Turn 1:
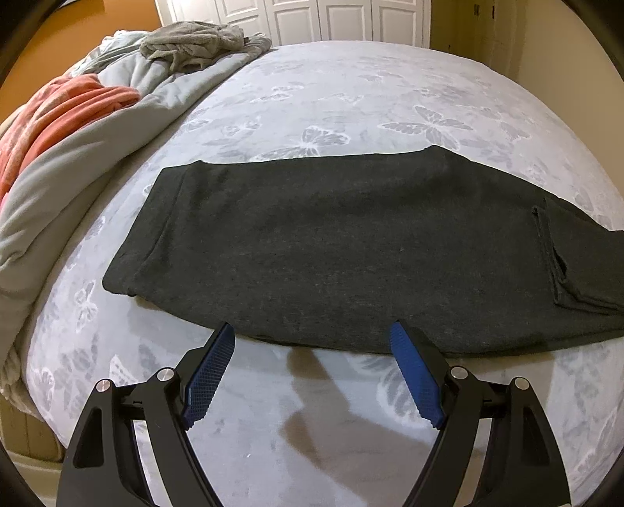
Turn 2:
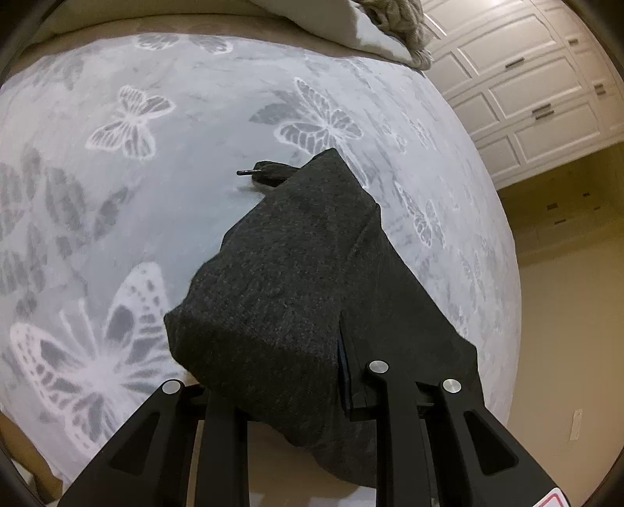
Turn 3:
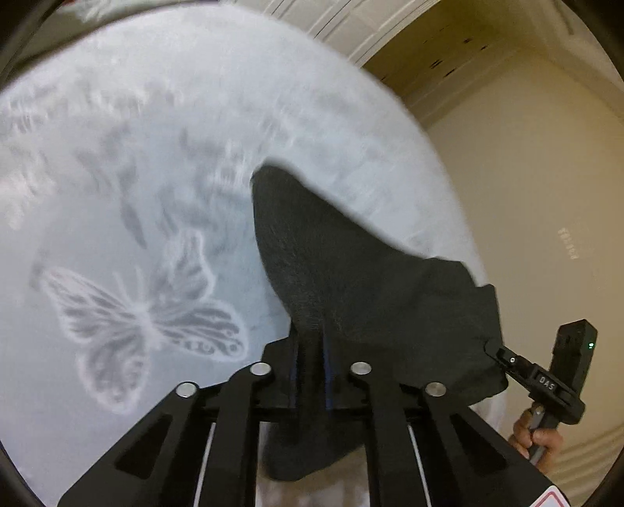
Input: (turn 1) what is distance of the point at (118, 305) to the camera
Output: About 7.2 in.
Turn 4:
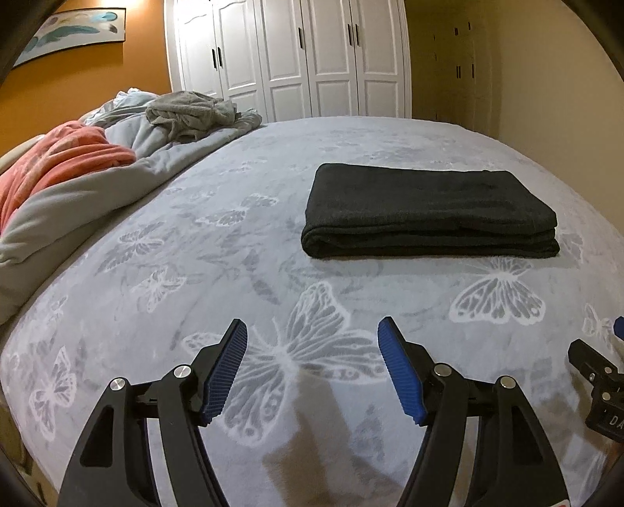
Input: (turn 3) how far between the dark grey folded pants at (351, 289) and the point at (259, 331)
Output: About 3.6 in.
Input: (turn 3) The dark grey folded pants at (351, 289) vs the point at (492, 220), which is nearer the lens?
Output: The dark grey folded pants at (351, 289).
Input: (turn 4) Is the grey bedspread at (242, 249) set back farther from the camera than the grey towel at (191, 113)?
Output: No.
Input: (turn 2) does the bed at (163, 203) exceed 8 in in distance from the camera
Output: No.
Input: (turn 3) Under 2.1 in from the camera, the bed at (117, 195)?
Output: No.
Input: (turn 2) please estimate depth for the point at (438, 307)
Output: About 10.4 in.
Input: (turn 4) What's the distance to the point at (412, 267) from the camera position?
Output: About 8.1 in.
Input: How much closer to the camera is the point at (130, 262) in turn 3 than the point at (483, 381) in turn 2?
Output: 8.4 in.
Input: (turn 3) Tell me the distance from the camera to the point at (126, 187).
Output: About 5.5 in.
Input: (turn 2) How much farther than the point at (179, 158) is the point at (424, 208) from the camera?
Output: About 7.4 in.
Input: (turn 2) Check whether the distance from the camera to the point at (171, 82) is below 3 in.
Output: No.
